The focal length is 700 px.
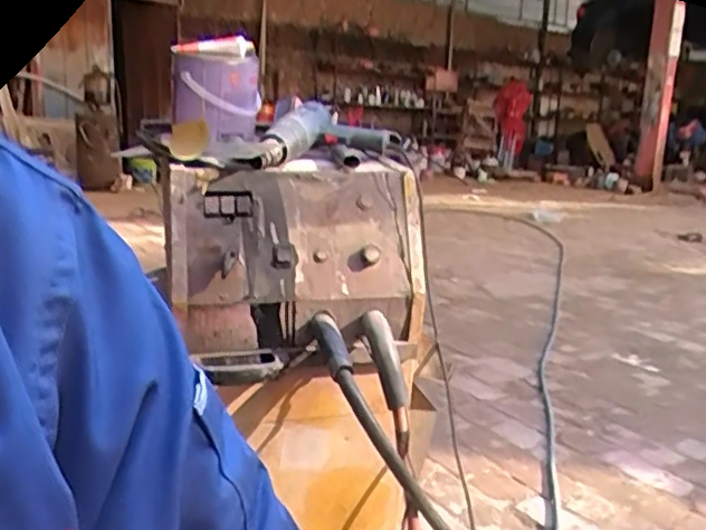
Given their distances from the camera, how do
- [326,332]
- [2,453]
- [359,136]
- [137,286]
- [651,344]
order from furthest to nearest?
[651,344] → [359,136] → [326,332] → [137,286] → [2,453]

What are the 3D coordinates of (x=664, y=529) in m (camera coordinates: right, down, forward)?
(0.635, 0.539, 1.423)

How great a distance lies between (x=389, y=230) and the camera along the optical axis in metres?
1.06

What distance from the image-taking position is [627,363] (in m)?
2.36

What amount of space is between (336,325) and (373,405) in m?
0.13

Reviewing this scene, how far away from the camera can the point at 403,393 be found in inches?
39.81

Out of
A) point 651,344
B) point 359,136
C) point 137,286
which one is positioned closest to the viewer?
point 137,286

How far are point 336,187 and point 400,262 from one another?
0.487 ft

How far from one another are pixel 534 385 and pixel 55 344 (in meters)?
1.99

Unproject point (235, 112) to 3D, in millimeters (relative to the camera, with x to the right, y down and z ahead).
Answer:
(-205, -266, 1214)

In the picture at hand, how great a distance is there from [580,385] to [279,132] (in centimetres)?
146.1

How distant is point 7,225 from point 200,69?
3.375 feet

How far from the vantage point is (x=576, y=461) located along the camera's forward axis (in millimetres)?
1721

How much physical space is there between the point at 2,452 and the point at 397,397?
0.86m

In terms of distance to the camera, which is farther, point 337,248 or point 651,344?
point 651,344

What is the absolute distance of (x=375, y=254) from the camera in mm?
1040

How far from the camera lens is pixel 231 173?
1.03 metres

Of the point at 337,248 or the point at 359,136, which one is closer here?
the point at 337,248

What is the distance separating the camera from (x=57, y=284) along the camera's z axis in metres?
0.22

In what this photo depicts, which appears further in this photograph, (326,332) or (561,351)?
(561,351)

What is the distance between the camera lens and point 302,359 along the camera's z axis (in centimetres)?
104.9

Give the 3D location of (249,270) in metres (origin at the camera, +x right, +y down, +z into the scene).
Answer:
(-0.150, 0.007, 1.011)

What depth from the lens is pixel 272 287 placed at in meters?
1.02
